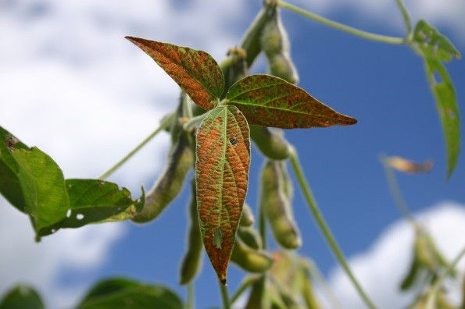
Need the fuzzy green pod seen at (192, 243)'s length. Report lengths in cm. -> 4.5
What's the grasp width for the plant stem seen at (138, 147)? Report lengths in cm. -> 0.2
need distance the plant stem seen at (138, 147) to the fuzzy green pod seen at (192, 243)
Report lengths in cm. -> 4.9
